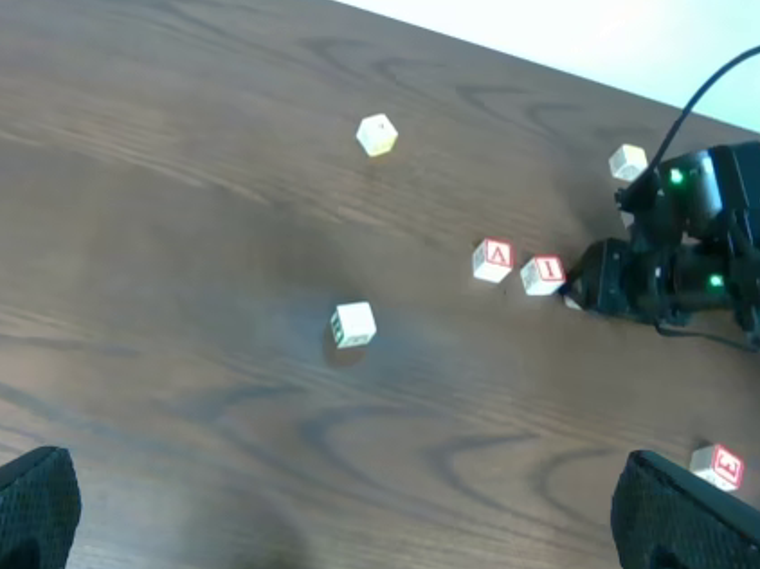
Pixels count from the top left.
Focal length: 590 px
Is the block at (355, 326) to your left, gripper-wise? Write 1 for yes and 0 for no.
0
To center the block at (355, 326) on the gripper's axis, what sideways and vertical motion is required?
12 mm right, 195 mm down
